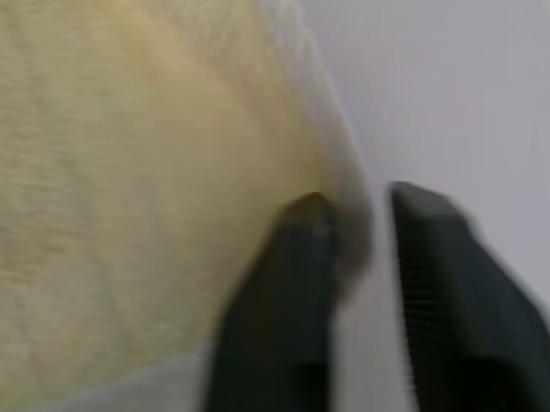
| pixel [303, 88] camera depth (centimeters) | 9.8 |
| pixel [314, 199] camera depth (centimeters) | 7.8 |
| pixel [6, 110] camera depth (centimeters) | 8.4 |
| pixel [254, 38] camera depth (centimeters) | 9.5 |
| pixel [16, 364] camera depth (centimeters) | 7.9 |
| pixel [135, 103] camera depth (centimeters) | 9.1 |
